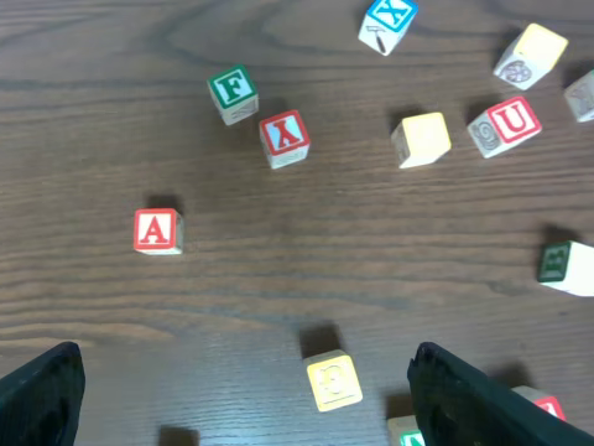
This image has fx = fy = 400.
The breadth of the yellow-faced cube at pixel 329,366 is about 3 centimeters.
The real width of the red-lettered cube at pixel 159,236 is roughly 3 centimeters.
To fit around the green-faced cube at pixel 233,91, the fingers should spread 3 centimeters.
